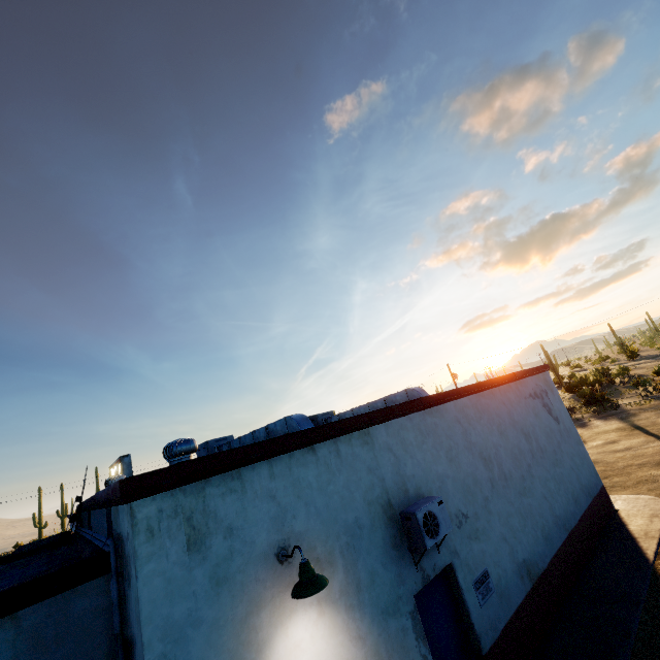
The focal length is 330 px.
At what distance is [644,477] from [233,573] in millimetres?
16073

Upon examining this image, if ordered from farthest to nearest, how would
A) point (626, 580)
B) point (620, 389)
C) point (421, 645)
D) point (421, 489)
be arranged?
point (620, 389)
point (626, 580)
point (421, 489)
point (421, 645)

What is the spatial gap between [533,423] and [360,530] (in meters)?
7.46

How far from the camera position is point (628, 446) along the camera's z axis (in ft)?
56.7

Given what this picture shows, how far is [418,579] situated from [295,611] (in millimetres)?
2300

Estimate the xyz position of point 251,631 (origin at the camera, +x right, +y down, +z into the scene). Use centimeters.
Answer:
(-90, 345, 377)

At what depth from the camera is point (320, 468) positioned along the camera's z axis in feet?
16.8

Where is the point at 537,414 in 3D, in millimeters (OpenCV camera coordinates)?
(6523, 2638, 10359)

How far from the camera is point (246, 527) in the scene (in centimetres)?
418

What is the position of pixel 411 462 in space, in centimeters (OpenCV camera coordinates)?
(157, 254, 632)

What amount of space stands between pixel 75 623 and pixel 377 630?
390 centimetres

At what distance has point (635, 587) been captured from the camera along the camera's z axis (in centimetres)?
717

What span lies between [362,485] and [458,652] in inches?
125

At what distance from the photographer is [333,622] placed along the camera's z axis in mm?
4332

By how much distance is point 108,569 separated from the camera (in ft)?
14.4

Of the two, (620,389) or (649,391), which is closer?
(649,391)

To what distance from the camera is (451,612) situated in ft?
18.6

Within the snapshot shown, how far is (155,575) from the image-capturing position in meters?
3.48

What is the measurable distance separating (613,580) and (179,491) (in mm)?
9869

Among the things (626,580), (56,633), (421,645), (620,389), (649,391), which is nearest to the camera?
(56,633)

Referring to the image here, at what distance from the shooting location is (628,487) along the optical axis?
1234 cm

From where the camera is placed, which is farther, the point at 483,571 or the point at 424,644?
the point at 483,571

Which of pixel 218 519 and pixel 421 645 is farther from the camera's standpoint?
pixel 421 645
